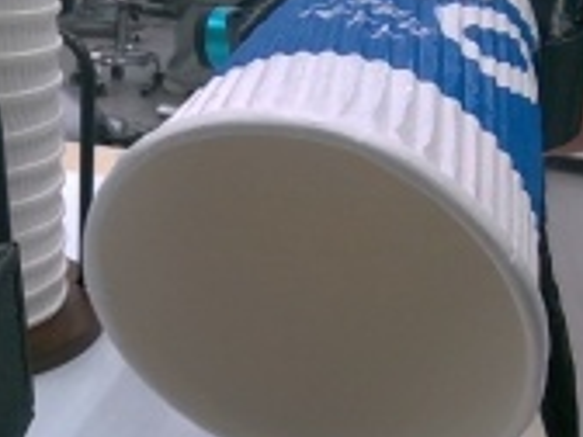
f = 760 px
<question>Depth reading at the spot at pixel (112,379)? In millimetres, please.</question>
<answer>313 mm</answer>
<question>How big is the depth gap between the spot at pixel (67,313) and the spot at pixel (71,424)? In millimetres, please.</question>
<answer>51 mm</answer>
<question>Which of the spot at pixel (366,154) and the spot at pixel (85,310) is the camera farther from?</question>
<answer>the spot at pixel (85,310)</answer>
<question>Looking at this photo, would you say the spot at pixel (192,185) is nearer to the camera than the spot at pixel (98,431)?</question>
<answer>yes</answer>
